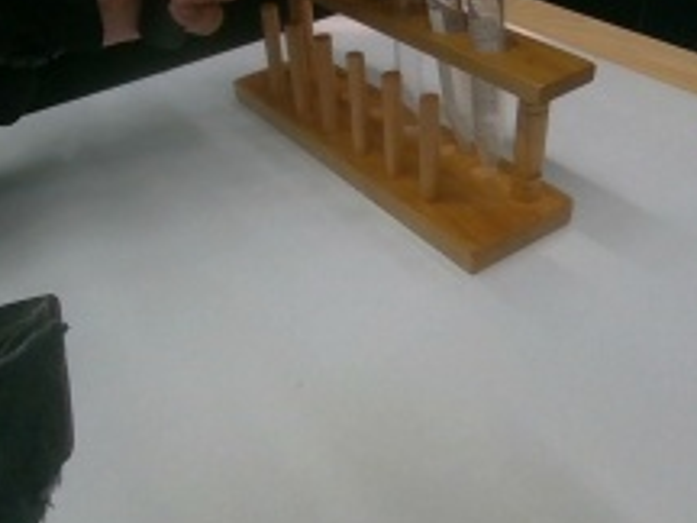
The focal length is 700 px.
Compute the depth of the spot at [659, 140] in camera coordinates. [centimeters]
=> 41.6 centimetres or so.
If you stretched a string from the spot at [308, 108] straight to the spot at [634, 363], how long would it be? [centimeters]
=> Roughly 24.7 centimetres.
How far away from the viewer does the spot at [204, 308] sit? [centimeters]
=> Approximately 32.7 centimetres.
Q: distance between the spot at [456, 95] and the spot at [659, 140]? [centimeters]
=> Best guess: 13.8 centimetres.
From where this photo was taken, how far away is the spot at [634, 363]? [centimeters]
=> Estimated at 28.6 centimetres.
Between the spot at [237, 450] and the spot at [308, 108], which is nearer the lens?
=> I'd say the spot at [237, 450].
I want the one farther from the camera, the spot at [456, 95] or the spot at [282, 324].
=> The farther one is the spot at [456, 95].
